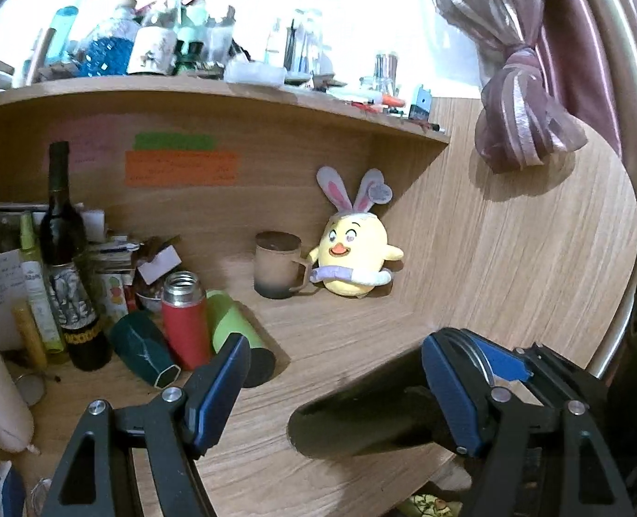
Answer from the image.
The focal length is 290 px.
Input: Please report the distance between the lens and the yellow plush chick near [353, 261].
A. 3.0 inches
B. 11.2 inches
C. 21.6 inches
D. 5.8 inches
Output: C
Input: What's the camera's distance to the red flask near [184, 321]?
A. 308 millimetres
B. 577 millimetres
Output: A
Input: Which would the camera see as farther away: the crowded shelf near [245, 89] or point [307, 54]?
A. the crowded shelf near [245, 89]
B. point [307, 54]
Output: B
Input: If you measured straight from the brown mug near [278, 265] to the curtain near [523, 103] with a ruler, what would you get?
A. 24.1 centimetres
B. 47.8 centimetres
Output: B
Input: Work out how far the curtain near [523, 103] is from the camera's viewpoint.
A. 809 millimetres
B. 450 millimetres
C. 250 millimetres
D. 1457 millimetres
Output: C
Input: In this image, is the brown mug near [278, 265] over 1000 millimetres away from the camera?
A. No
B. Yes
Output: A
